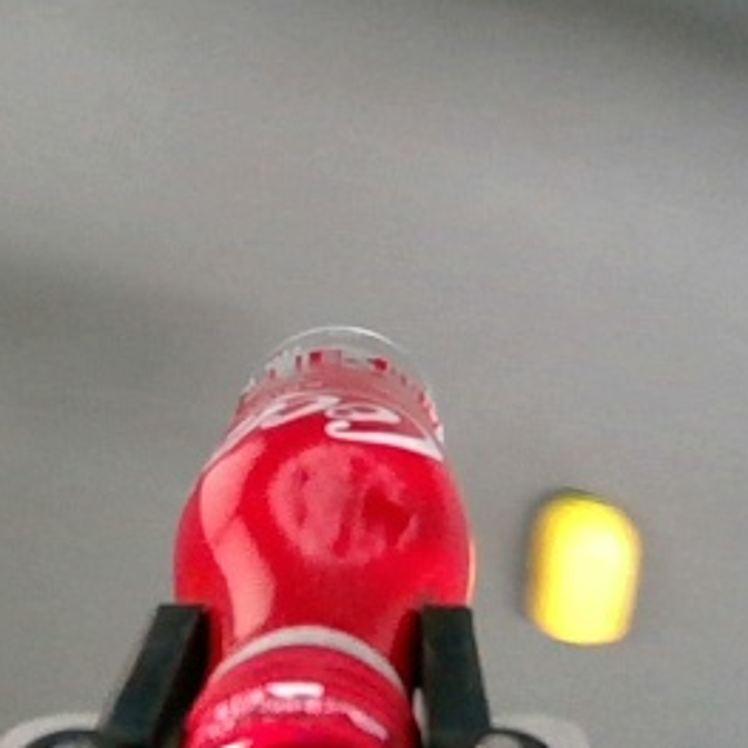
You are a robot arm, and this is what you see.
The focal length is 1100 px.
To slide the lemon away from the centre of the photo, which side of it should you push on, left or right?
Left.

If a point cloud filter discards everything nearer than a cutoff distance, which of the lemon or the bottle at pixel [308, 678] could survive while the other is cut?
The lemon.

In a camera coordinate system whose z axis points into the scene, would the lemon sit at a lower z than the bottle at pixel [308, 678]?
No.

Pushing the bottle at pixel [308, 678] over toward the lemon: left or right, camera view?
Right.

